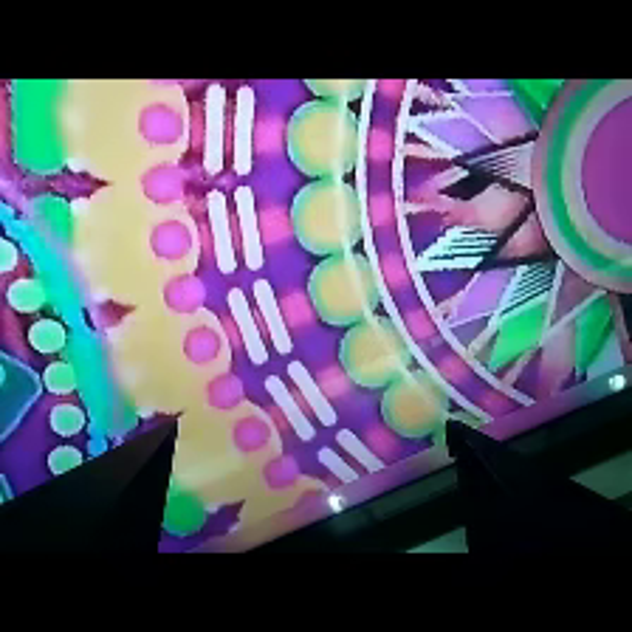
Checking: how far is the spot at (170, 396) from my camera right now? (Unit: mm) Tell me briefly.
Close to 316 millimeters.
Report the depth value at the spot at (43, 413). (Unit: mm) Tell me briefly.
I'd say 309 millimeters.
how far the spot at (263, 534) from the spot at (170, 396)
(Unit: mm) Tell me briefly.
Somewhere around 85 millimeters.
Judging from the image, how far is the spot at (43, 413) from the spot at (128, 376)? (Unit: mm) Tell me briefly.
I'd say 42 millimeters.
